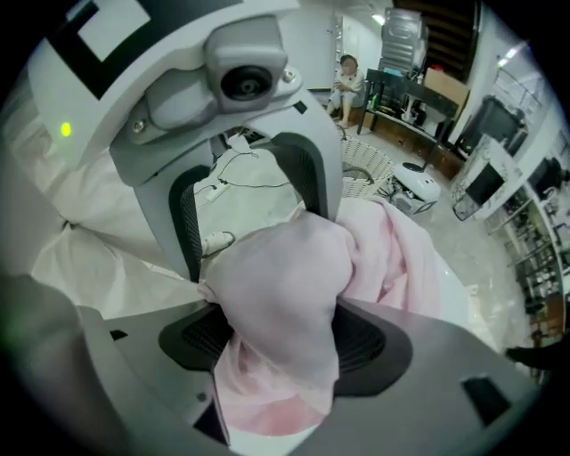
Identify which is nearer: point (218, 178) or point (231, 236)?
point (231, 236)

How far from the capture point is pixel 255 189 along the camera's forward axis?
101.0cm

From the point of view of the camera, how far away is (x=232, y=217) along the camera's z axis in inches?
35.20

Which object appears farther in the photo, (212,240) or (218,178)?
(218,178)

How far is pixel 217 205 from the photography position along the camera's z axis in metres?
0.97

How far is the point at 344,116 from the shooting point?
1.46 meters

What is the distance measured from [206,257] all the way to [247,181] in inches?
27.05

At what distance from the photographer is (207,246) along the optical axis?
0.71 metres

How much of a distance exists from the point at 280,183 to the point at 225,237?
1.934 ft

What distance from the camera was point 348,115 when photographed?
144.0cm

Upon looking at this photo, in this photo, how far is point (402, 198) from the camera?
733 mm

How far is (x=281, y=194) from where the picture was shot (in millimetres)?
954

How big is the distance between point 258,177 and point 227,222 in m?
0.47

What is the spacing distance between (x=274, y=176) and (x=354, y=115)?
194.0cm

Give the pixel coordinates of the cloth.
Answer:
[276,276]

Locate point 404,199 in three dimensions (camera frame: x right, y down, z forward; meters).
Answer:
(0.852, -0.221, 0.719)

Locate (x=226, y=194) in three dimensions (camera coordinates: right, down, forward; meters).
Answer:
(-0.442, -0.301, 1.012)

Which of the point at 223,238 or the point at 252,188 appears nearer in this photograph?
the point at 223,238
